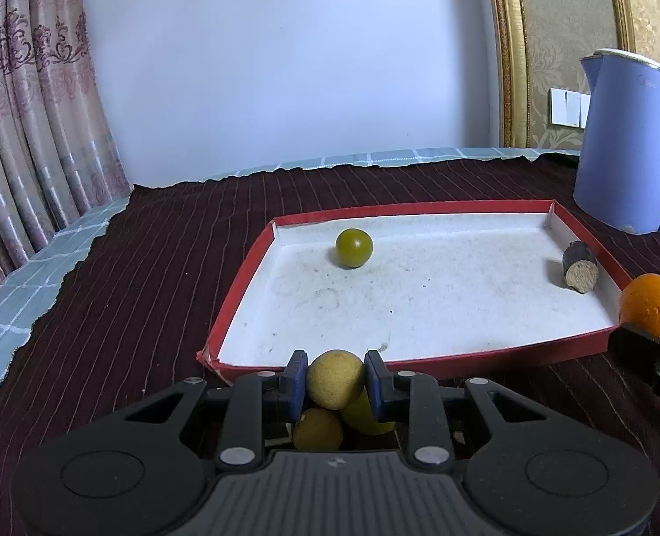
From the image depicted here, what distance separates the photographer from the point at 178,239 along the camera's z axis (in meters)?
0.417

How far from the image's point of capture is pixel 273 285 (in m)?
0.296

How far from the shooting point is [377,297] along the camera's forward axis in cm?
26.4

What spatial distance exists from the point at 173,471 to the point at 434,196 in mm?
420

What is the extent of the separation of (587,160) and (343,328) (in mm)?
382

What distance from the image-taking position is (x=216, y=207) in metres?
0.484

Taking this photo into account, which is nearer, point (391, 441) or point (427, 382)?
point (427, 382)

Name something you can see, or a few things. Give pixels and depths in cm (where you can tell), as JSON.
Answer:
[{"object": "blue electric kettle", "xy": [626, 143]}, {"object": "yellow fruit", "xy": [335, 378], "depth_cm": 12.7}, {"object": "shallow red tray", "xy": [232, 303], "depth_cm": 24.1}, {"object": "brown cut stub", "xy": [580, 271], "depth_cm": 21.6}, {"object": "green round fruit", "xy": [354, 247], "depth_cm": 28.8}]

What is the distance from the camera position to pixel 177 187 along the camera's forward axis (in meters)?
0.627

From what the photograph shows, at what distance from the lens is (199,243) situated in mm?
393

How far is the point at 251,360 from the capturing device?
224 millimetres

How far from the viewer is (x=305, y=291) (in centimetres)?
28.4

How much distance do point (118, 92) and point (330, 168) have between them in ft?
2.831

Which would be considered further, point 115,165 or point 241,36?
point 115,165

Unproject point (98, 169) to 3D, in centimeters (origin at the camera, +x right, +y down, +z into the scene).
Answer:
(-82.6, -35.6, 93.4)

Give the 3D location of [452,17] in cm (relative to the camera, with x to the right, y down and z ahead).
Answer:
(29.2, -61.1, 59.4)

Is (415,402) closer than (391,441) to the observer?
Yes

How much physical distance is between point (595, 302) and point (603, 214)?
185mm
